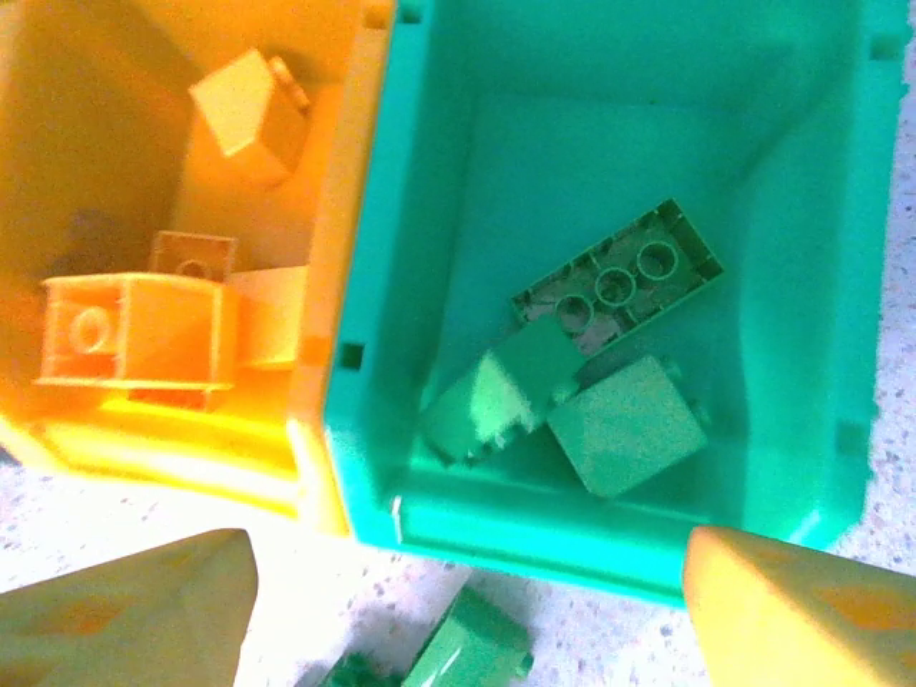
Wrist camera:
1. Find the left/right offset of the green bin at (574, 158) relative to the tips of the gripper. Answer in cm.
I need to move sideways to line up with the green bin at (574, 158), and the move is 4.1 centimetres to the right.
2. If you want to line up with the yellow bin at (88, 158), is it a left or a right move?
With the gripper as reference, the yellow bin at (88, 158) sits to the left.
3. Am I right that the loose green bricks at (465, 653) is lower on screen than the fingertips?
Yes.
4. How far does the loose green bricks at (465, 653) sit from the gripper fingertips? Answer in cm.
The distance separating the loose green bricks at (465, 653) from the fingertips is 10.0 centimetres.
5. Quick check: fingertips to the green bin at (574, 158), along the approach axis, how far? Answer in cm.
The forward offset of the green bin at (574, 158) from the gripper's fingertips along the approach axis is 15.1 centimetres.
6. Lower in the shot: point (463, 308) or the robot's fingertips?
The robot's fingertips are lower in the shot.
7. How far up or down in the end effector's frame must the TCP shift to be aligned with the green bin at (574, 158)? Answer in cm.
The gripper's vertical error to the green bin at (574, 158), expressed in its own frame, is 4.4 centimetres up.
